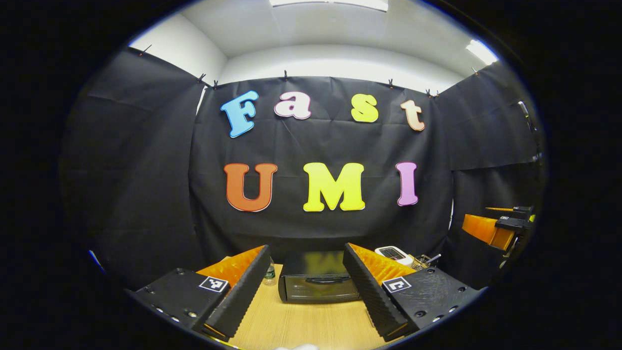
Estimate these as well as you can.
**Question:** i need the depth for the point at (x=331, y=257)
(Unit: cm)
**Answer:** 53.8 cm

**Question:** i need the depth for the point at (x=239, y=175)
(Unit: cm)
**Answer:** 83.8 cm

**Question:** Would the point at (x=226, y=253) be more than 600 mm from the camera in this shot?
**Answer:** Yes

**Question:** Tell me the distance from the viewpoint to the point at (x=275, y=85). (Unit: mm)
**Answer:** 933 mm

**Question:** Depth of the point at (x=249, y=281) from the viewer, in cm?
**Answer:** 8.0 cm

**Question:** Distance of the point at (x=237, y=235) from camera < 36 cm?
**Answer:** No

